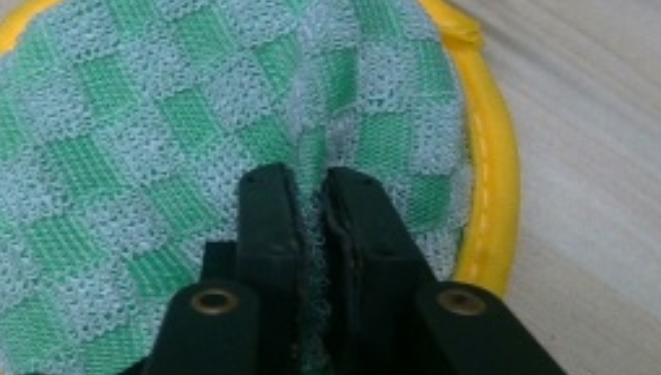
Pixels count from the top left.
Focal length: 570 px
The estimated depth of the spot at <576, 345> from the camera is 129 mm.
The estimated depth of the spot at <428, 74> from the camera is 102 mm.
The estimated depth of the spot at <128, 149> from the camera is 89 mm.
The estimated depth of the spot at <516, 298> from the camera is 129 mm.
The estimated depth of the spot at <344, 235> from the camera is 83 mm.
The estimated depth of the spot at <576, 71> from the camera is 141 mm.
